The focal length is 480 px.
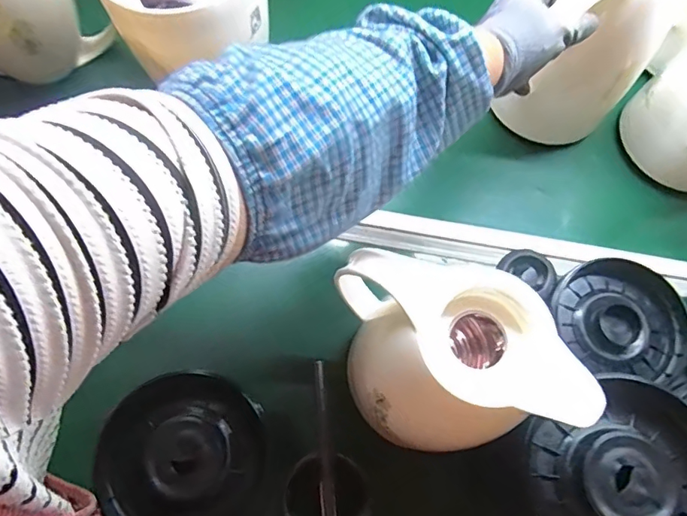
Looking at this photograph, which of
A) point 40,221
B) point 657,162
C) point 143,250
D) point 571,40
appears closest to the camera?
point 40,221

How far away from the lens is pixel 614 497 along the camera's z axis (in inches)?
12.54

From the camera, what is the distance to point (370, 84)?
0.29 meters

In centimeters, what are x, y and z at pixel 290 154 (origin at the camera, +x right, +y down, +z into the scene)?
(-2.8, -5.4, 25.5)

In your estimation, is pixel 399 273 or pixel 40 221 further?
pixel 399 273

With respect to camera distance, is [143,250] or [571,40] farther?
[571,40]

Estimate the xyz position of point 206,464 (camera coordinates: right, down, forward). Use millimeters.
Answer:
(-114, 170, 389)

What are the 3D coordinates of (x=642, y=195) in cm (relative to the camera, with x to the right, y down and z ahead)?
(36.3, -7.6, 60.1)

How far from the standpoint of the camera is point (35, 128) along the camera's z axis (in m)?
0.20

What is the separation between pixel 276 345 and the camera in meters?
0.51

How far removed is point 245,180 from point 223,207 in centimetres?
2.0

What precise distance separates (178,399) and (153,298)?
229 millimetres

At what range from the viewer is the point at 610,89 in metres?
0.52

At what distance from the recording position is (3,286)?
15.4 centimetres

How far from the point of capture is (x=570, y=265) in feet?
1.77

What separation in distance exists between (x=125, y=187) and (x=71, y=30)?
46.3cm

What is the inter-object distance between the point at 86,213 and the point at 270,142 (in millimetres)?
98

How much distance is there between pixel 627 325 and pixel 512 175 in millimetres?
216

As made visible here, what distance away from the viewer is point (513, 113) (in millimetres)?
554

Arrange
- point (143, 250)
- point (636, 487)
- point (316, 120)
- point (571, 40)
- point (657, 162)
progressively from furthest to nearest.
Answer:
1. point (657, 162)
2. point (571, 40)
3. point (636, 487)
4. point (316, 120)
5. point (143, 250)

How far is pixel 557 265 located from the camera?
1.772 feet

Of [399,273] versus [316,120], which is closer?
[316,120]

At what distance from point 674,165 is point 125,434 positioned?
0.63m
